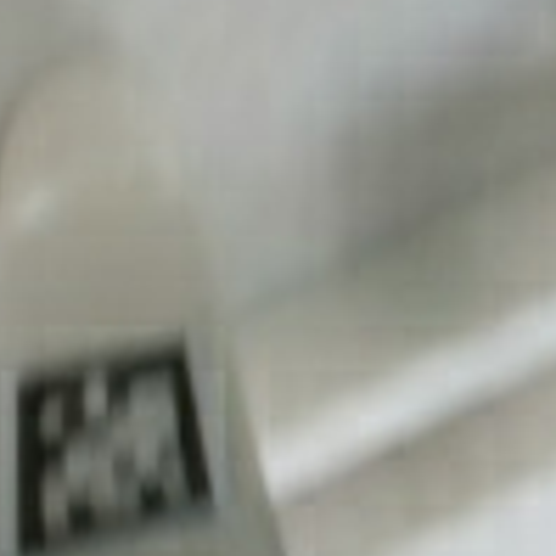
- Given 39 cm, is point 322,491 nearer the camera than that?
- yes
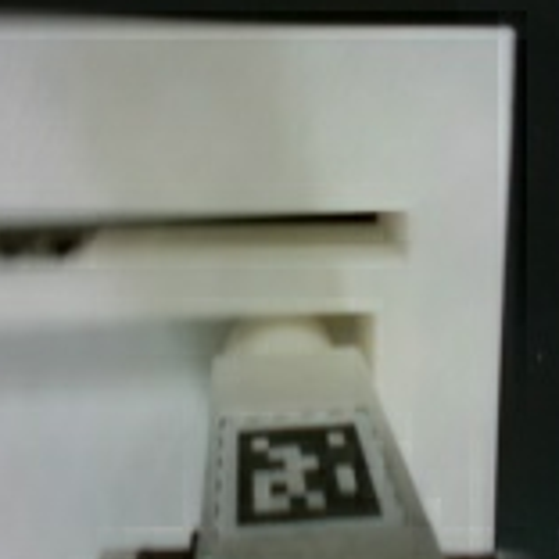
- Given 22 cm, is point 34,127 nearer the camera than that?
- yes
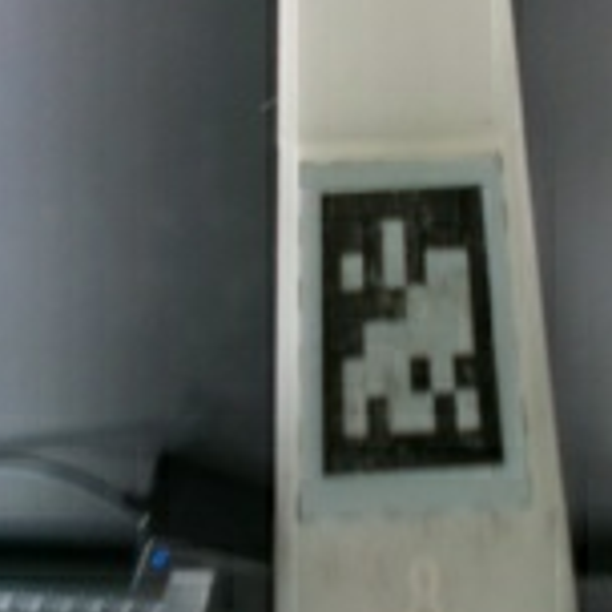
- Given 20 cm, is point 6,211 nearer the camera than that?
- no
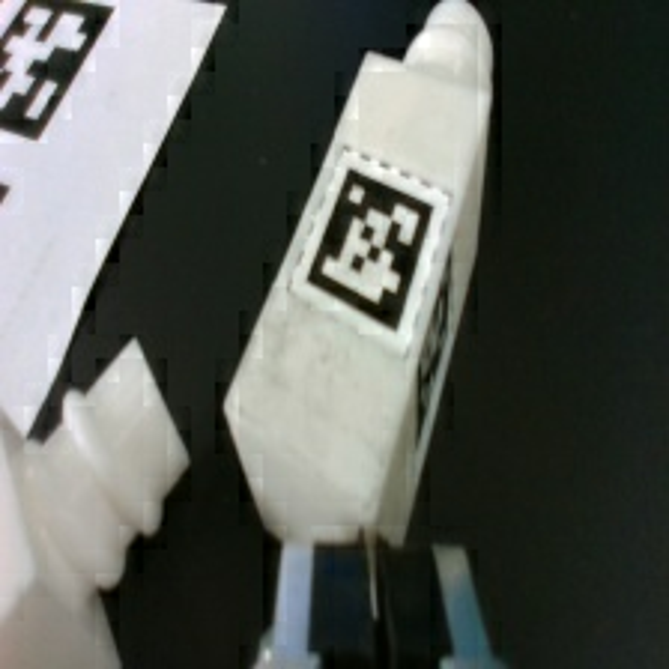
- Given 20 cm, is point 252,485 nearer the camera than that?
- yes
